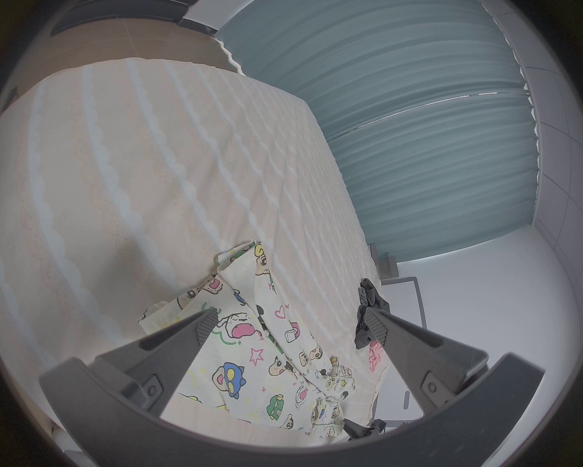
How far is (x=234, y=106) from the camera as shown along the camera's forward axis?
0.920 ft

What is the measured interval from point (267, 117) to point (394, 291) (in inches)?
75.96

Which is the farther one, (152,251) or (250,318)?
(250,318)

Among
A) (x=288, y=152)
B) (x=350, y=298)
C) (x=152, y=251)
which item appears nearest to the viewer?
(x=152, y=251)

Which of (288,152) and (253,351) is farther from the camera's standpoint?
(288,152)

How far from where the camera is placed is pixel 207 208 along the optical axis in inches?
7.50

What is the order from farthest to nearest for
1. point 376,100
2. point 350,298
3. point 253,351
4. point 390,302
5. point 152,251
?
point 390,302
point 376,100
point 350,298
point 253,351
point 152,251

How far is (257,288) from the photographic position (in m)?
0.19

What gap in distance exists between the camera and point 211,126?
218 millimetres

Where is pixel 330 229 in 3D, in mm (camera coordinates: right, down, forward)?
(149, -15, 586)

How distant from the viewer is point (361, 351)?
608 millimetres

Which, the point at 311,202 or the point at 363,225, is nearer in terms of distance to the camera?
the point at 311,202

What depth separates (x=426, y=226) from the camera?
1.42m

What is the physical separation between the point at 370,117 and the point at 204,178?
4.793 feet

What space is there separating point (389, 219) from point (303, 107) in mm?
1388

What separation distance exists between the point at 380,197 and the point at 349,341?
1382mm

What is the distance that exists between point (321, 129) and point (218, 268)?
1.49 meters

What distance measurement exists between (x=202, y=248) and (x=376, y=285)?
4.614ft

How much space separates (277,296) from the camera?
0.21 meters

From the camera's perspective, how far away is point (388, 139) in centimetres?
109.2

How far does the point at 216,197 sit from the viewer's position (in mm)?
206

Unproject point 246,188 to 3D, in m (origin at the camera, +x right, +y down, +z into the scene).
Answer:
(-0.077, -0.078, 0.260)

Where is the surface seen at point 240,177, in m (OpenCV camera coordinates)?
(-0.086, -0.096, 0.253)
